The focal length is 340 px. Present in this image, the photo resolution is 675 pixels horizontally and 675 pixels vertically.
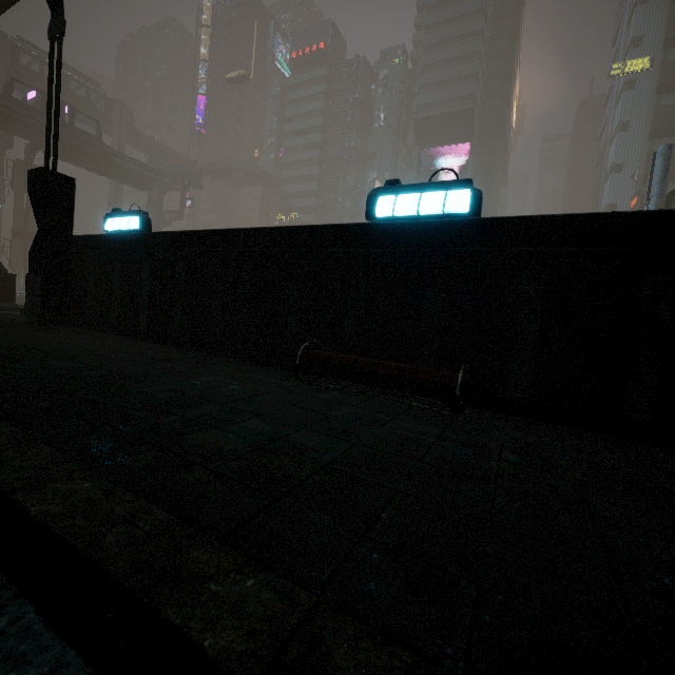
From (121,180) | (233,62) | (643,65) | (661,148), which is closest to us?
(661,148)

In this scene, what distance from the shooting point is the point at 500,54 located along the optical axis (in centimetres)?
5322

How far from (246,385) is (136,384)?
999 mm

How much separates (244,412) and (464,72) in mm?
65066

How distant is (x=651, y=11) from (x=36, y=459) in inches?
3227

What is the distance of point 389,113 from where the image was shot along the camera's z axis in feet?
198

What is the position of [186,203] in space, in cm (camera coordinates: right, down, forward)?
(-2288, -2033, 5103)

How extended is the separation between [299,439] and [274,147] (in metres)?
80.4

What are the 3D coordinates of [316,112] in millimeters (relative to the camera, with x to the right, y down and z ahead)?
(-3915, -42867, 64250)

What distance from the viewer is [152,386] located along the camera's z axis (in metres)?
3.12

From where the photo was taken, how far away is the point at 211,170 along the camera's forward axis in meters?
55.4

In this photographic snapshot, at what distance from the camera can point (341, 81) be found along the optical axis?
65.1 metres

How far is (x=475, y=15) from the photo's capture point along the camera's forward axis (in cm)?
4953

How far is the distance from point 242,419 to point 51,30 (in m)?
9.03

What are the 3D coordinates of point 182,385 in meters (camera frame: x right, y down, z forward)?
(-1.50, 0.47, 3.28)

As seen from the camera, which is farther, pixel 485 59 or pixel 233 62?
pixel 233 62

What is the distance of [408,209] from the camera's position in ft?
12.7

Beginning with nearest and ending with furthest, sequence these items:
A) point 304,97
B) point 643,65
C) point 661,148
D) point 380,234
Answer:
point 380,234 → point 661,148 → point 643,65 → point 304,97

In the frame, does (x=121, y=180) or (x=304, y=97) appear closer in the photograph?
(x=121, y=180)

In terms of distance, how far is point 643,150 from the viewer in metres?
47.7

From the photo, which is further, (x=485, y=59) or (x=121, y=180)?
(x=485, y=59)

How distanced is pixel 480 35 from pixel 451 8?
6.71 meters

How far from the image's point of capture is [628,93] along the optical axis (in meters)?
50.2
